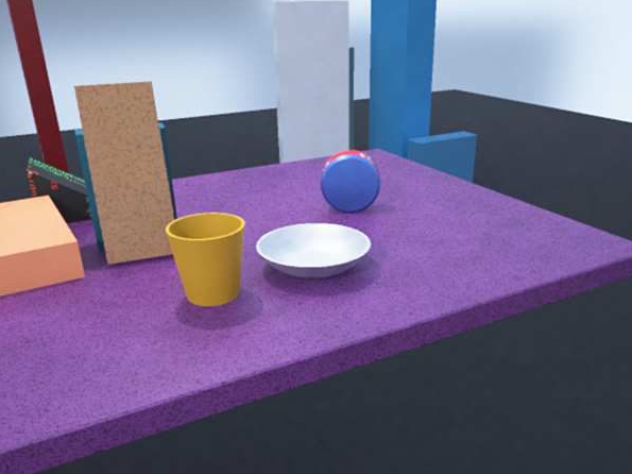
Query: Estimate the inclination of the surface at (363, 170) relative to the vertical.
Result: 1 degree
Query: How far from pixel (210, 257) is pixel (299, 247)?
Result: 0.168 meters
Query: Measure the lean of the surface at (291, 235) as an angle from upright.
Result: 38 degrees
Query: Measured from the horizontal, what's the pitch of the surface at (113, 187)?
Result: 75 degrees
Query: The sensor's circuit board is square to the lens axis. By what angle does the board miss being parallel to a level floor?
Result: 68 degrees
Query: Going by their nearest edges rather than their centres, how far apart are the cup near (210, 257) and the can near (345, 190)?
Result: 0.239 meters
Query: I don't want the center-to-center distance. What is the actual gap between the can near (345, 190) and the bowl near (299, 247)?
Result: 0.119 meters
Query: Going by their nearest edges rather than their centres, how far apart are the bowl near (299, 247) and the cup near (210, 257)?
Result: 0.028 meters
